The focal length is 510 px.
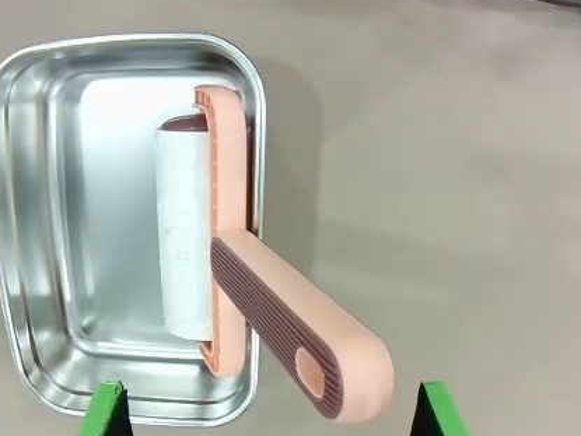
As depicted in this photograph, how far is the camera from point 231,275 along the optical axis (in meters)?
0.187

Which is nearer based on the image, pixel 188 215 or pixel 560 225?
pixel 188 215

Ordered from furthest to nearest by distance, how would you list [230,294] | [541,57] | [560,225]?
[560,225]
[541,57]
[230,294]

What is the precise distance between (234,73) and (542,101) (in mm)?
165

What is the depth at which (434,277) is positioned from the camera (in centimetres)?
27.6

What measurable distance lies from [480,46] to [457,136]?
50 mm

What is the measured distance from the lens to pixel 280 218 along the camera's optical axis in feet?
0.877

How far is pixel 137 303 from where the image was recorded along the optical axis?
0.914 feet

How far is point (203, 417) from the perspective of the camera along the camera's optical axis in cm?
23.4

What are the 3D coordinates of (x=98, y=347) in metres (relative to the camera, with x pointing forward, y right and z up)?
(0.279, -0.114, -0.075)

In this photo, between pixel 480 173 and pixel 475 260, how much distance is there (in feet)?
0.163

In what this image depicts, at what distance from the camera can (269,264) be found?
16.9cm

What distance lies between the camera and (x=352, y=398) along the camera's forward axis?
114mm

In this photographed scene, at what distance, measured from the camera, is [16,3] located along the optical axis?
23.5 centimetres

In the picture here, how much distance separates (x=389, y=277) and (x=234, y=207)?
112 mm

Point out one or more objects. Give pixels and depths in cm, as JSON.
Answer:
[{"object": "handle", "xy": [300, 330], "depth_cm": 13.2}, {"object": "pan", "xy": [6, 204], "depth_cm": 21.4}]

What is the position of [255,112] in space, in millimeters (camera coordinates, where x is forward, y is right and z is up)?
(201, -14, 43)

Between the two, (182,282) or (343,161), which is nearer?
(182,282)
